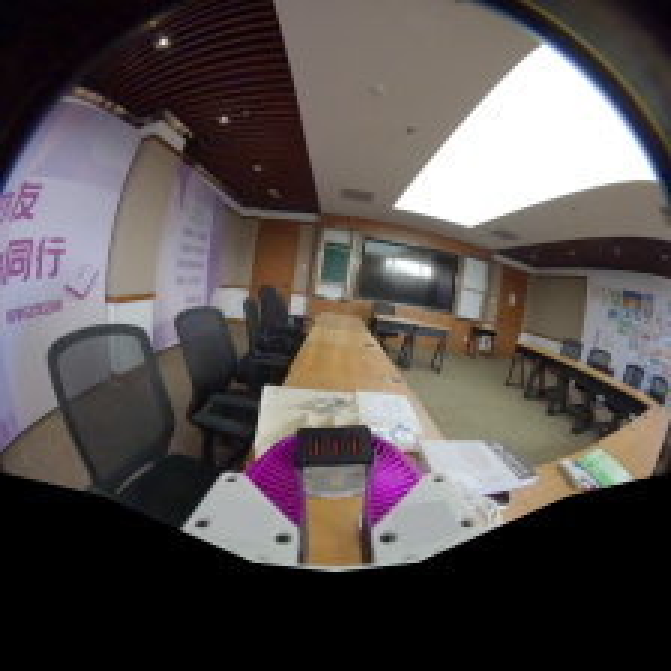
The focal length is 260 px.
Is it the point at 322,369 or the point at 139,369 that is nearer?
the point at 139,369

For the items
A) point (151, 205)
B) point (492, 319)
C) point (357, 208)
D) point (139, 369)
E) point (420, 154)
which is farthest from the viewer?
point (492, 319)

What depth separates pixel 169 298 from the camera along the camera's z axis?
2.814m

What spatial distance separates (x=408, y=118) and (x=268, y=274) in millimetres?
4555

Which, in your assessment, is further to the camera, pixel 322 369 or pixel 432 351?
pixel 432 351

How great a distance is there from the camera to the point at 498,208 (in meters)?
2.799

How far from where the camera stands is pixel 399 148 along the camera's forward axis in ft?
6.820

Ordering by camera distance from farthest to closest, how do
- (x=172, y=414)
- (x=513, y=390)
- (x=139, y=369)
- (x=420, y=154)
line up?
1. (x=513, y=390)
2. (x=420, y=154)
3. (x=172, y=414)
4. (x=139, y=369)

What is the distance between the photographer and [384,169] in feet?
8.762

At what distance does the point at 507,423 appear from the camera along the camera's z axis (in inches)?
89.21

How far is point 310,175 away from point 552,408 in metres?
4.668

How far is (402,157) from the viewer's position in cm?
227.1

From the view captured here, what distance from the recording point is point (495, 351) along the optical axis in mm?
5937

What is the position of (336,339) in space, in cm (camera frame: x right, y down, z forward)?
(0.7, 3.6, 175.4)

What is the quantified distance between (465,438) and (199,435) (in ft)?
7.080

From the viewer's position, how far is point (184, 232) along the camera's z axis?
281.7cm

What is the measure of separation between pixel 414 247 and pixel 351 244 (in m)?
1.387

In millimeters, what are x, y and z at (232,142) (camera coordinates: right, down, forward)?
(-1171, -2169, 2169)

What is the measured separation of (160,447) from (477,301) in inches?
255.16

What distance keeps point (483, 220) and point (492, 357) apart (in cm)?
364.4

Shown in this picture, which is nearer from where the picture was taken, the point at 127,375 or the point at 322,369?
the point at 127,375

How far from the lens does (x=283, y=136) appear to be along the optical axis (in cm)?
211.5

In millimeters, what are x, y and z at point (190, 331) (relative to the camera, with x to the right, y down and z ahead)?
(-677, -16, 1087)
